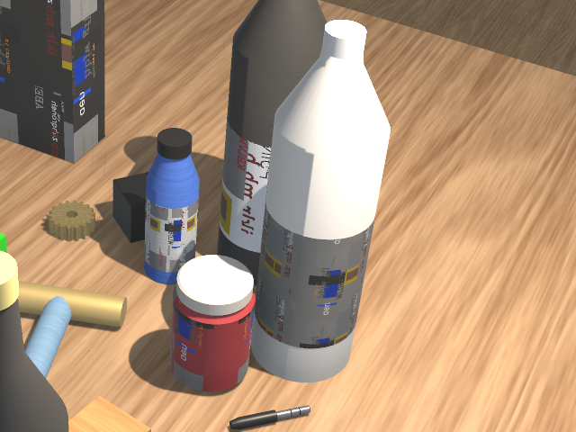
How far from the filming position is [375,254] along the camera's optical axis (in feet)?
3.565

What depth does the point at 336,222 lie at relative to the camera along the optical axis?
835 mm

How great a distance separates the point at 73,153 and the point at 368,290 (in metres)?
0.347

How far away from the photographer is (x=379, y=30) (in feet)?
4.829

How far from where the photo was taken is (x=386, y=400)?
0.930m

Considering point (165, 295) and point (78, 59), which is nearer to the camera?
point (165, 295)

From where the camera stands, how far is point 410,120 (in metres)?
1.295

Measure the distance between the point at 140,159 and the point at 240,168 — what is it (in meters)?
0.244

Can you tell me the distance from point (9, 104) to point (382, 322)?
0.457m

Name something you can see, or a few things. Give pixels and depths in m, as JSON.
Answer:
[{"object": "bottle", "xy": [171, 207], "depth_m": 0.967}]

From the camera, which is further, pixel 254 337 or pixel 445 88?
pixel 445 88

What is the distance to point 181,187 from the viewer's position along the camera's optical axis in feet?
3.147

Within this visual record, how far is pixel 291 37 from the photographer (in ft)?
2.915

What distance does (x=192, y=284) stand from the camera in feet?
2.851

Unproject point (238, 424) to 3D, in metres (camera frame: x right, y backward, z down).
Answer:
(-0.040, -0.882, 0.166)

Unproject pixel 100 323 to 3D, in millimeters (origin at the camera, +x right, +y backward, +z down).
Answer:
(-163, -960, 93)

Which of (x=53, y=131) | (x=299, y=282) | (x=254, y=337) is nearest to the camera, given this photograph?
(x=299, y=282)

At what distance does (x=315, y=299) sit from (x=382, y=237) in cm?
24.5
